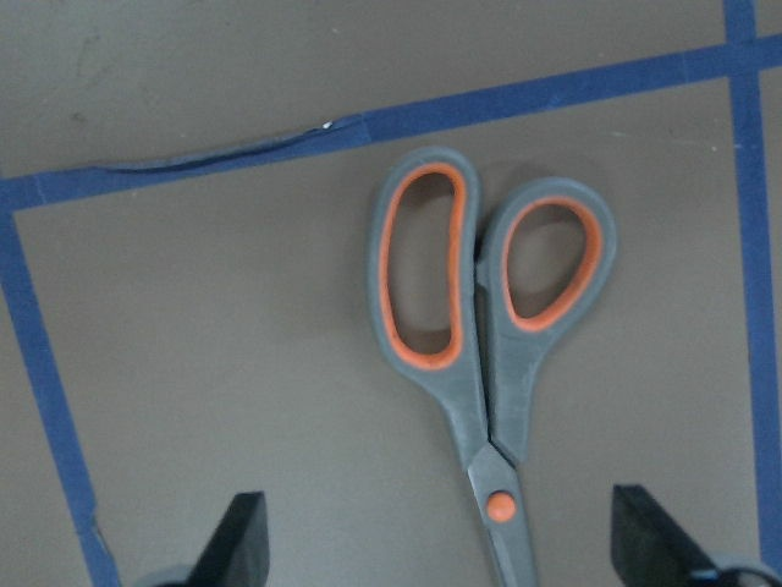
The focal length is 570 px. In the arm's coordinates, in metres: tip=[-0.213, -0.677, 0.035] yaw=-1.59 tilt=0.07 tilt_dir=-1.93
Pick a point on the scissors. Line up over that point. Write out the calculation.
Scissors: at (490, 443)
Spot straight below the gripper: (421, 449)
Gap right in the image ≈ 0.024 m
Gap up in the image ≈ 0.001 m
Image right, in the arm's axes = (cos(yaw), sin(yaw)) = (cos(-1.59), sin(-1.59)) = (-0.019, -1.000)
Image up, in the arm's axes = (-sin(yaw), cos(yaw)) = (1.000, -0.019)
Move = gap right * image right + gap up * image up = 0.024 * (-0.019, -1.000) + 0.001 * (1.000, -0.019) = (0.001, -0.024) m
Goal = tip + move = (-0.213, -0.677) + (0.001, -0.024) = (-0.212, -0.701) m
Length of the move = sqrt(0.001^2 + (-0.024)^2) = 0.024 m
Already lined up (within 0.02 m)? 0.024 >= 0.02, so no
